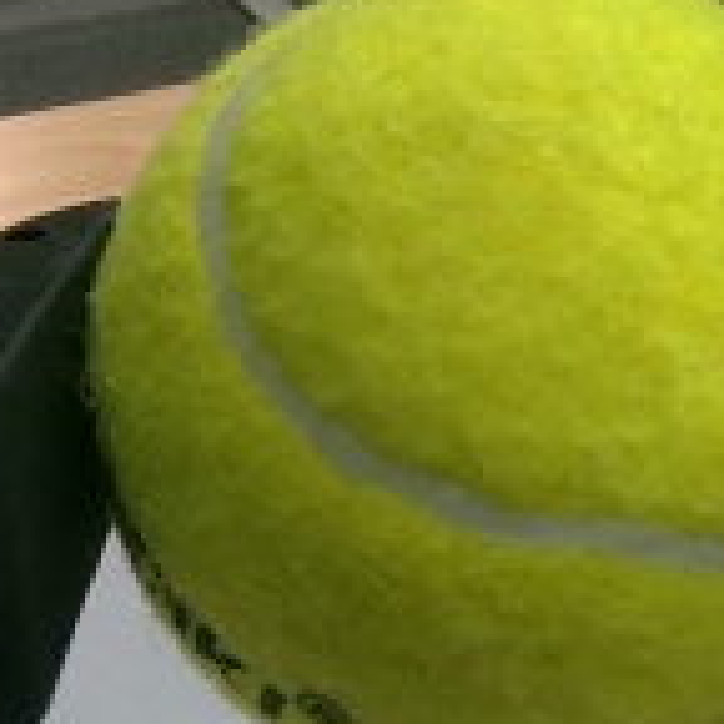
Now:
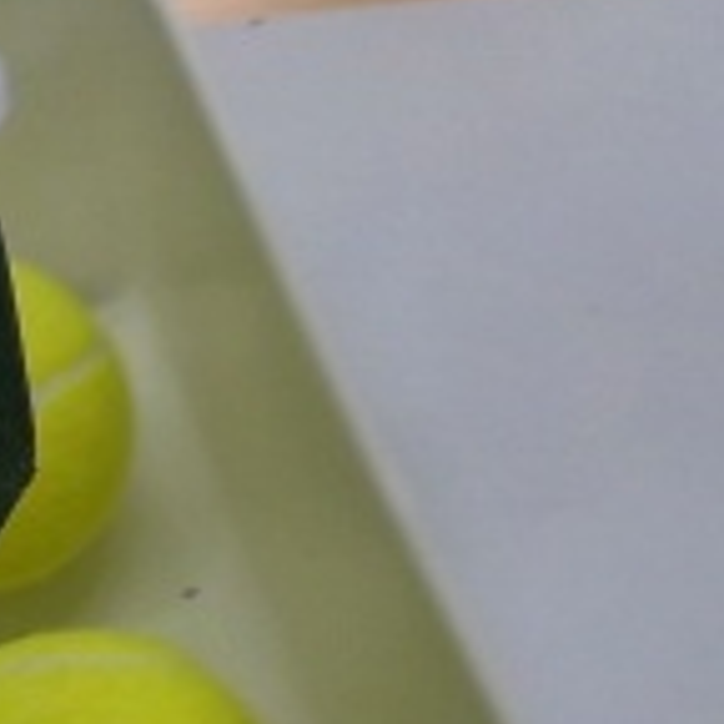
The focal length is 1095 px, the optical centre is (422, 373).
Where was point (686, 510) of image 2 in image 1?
out of view
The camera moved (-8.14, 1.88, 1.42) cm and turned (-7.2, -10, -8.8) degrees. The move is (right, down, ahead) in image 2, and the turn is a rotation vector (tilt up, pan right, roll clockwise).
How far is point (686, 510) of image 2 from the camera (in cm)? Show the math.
In image 1: out of view, so can't triangulate
Depth ≈ 27.4 cm
